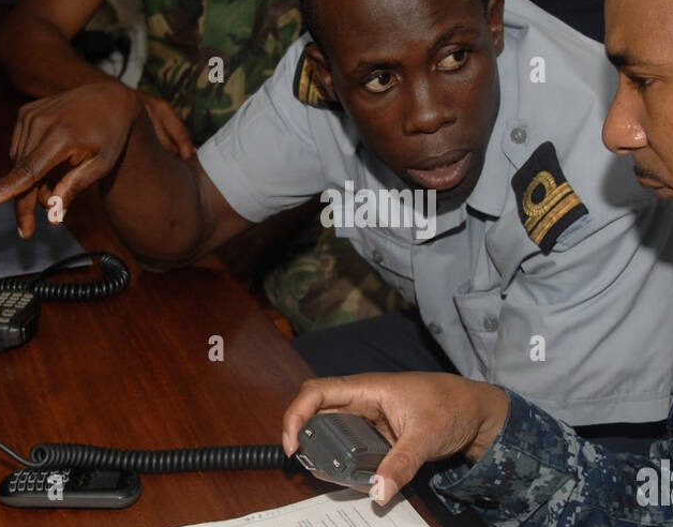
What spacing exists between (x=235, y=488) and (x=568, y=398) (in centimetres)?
43

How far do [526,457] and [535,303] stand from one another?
1.00ft

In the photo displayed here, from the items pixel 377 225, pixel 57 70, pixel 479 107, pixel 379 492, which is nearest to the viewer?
pixel 379 492

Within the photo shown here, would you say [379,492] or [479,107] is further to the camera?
[479,107]

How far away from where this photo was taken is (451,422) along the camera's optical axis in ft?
3.75

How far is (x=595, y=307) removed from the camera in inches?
55.7

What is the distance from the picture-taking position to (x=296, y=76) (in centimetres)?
168

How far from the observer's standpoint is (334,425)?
3.65 ft

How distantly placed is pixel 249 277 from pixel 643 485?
1.17 meters

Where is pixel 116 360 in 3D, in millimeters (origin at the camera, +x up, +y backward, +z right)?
(-99, -1385, -225)

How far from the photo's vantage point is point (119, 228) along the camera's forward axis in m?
1.57

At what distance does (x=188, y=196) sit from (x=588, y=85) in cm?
49

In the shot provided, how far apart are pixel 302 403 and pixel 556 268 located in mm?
406

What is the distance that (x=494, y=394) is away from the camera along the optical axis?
3.88 feet

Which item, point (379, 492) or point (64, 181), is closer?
point (379, 492)

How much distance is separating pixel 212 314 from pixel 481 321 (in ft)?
1.05

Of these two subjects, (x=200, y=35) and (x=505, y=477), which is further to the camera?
(x=200, y=35)

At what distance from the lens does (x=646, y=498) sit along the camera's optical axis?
4.06 ft

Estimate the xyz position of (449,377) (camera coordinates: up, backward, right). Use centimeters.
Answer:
(-10, -117, 10)

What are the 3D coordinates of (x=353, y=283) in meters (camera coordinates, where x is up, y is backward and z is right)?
(-0.03, -2.21, 0.03)

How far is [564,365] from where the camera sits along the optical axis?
142 cm

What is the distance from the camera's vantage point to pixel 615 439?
58.6 inches

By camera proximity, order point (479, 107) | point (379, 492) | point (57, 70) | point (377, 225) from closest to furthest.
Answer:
1. point (379, 492)
2. point (479, 107)
3. point (377, 225)
4. point (57, 70)
